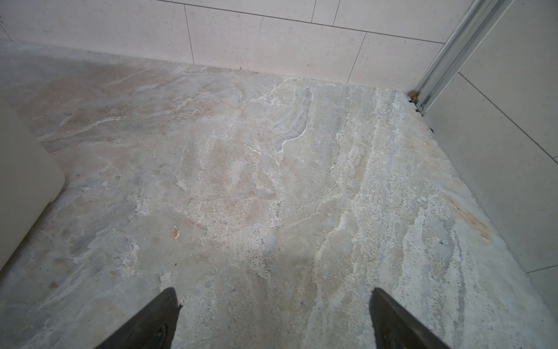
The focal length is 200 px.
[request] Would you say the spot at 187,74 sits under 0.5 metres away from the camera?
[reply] Yes
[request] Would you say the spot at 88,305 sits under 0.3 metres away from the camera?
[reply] Yes
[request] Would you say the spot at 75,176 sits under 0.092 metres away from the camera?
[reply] No
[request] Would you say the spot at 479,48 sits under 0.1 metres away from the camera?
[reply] No
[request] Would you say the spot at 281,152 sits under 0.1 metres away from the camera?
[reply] No
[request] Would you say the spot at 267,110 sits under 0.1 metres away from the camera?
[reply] No
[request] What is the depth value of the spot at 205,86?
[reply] 0.328 metres
